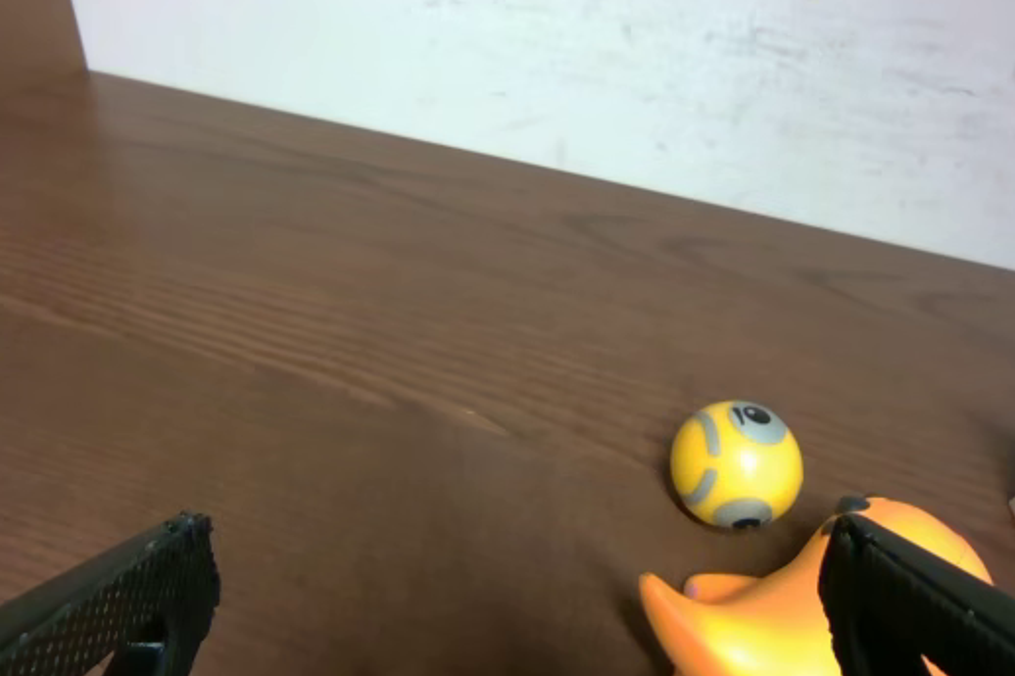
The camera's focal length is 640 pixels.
The real width of the yellow ball is roughly six centimetres.
As far as I can tell, the orange-yellow toy at pixel (743, 629) is twenty centimetres from the camera.
In camera coordinates, the yellow ball has a depth of twenty-seven centimetres.
